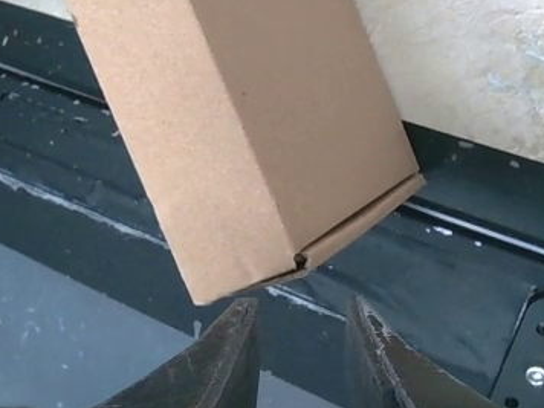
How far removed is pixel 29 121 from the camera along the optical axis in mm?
371

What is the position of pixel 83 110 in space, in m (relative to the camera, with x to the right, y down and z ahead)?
(-0.107, -0.053, 0.351)

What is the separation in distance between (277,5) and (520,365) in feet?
0.619

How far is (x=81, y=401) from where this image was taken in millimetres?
406

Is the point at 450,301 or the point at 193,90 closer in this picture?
the point at 193,90

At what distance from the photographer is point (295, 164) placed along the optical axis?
171mm

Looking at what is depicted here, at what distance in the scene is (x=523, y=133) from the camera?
0.821 ft

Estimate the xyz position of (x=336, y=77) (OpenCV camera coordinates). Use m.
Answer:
(0.024, -0.046, 0.221)

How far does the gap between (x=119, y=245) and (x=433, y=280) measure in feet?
0.597

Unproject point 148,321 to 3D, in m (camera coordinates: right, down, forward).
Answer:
(-0.073, 0.071, 0.360)

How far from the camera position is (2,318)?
0.421m

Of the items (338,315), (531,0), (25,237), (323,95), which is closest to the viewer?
(323,95)

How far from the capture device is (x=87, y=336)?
0.387m

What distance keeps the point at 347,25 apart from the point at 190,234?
13.1 cm

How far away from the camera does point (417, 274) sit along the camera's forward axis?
28.1 cm

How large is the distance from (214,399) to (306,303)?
0.228 meters

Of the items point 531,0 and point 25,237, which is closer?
point 531,0

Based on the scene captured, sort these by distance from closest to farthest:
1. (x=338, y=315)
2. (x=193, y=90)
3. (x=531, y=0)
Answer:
(x=193, y=90), (x=531, y=0), (x=338, y=315)

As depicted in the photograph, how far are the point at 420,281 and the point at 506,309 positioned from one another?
4.1cm

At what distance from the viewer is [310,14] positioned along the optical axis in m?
0.217

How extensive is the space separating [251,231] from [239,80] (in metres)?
0.040

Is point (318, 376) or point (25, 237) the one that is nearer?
point (318, 376)

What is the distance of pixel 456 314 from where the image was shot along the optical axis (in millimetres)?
276
